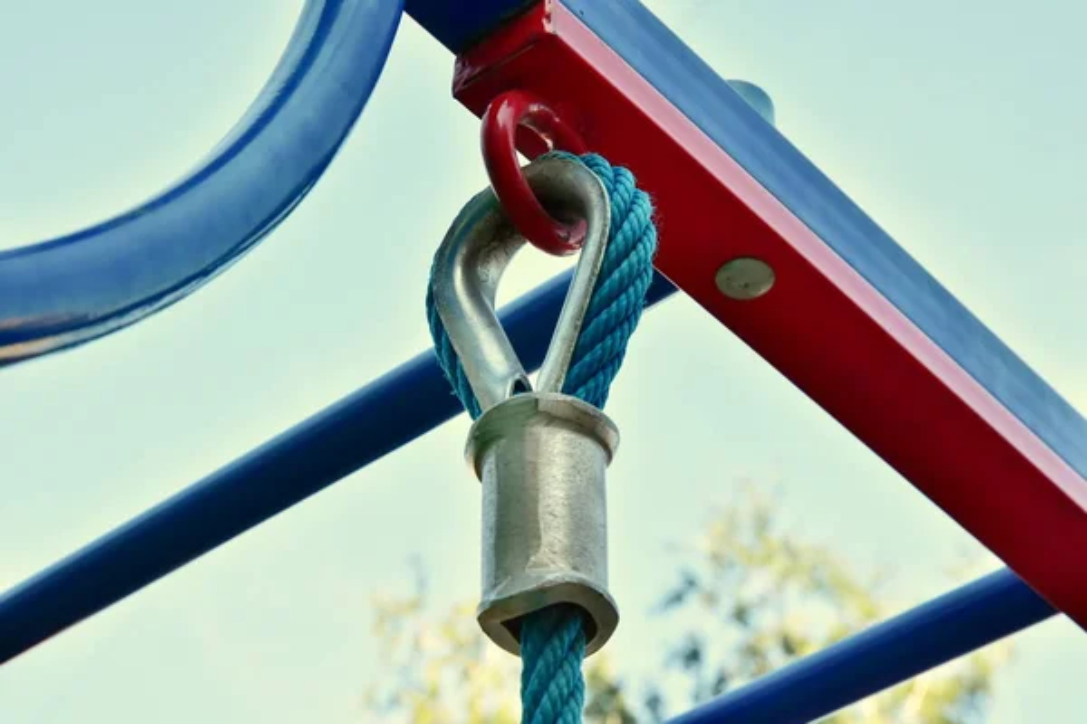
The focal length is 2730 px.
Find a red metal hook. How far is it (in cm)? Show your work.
Pixel: (513, 176)
Endpoints: (508, 91), (553, 254)
Apparent size = √((553 - 508)² + (254 - 91)²) = 169 px
Physical size ≈ 4.6 cm
Depth = focal length × physical size / apparent size = 2730 × 4.6 / 169 = 74.3 cm
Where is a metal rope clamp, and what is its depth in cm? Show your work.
Pixel: (526, 422)
Endpoints: (526, 169), (587, 654)
Apparent size = √((587 - 526)² + (654 - 169)²) = 489 px
Physical size ≈ 11.0 cm
Depth = focal length × physical size / apparent size = 2730 × 11.0 / 489 = 61.4 cm
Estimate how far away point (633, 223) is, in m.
0.67
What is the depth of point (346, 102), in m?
0.70
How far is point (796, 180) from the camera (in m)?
0.91
